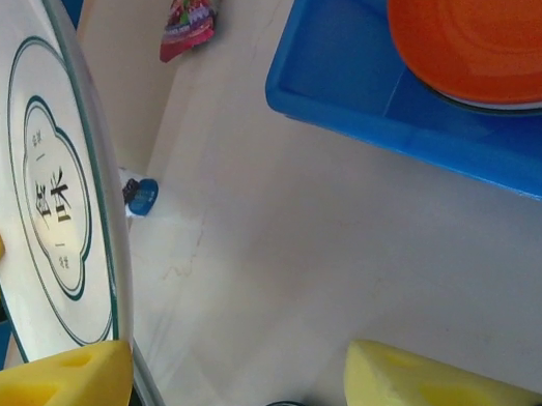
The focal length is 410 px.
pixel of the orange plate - <482, 28>
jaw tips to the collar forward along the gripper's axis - Collar not visible
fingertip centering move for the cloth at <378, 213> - Not in view
